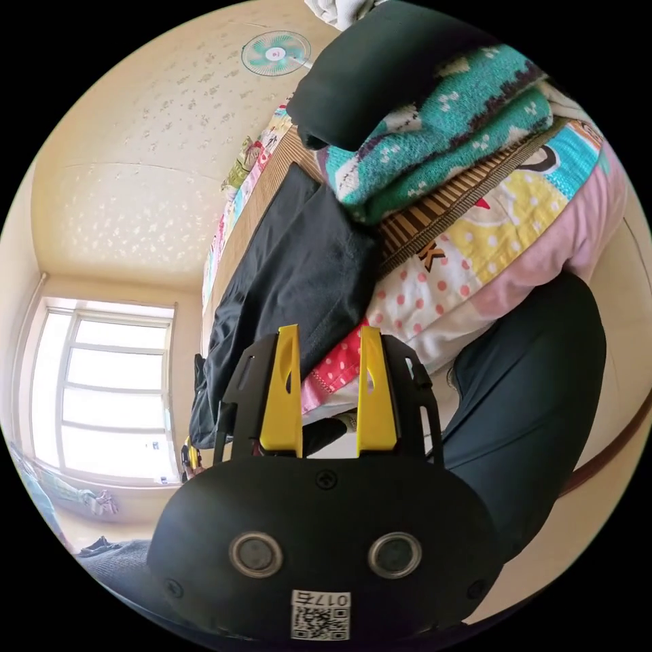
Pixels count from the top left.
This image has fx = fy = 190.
Who's closer to the camera, the spot at pixel [178, 223] or the spot at pixel [381, 278]? Answer: the spot at pixel [381, 278]
Who's closer to the camera, the spot at pixel [201, 274] or the spot at pixel [174, 216]? Answer: the spot at pixel [174, 216]
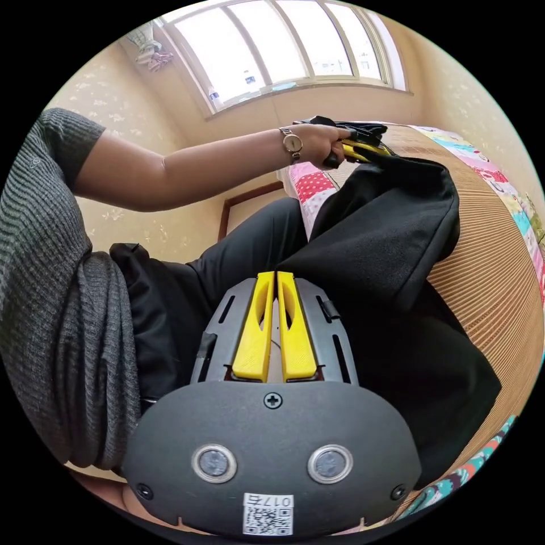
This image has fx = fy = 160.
Who's closer to the camera, the spot at pixel [279, 202] or the spot at pixel [237, 403]? Answer: the spot at pixel [237, 403]
Who's closer to the camera, the spot at pixel [352, 393] or the spot at pixel [247, 260]? Answer: the spot at pixel [352, 393]
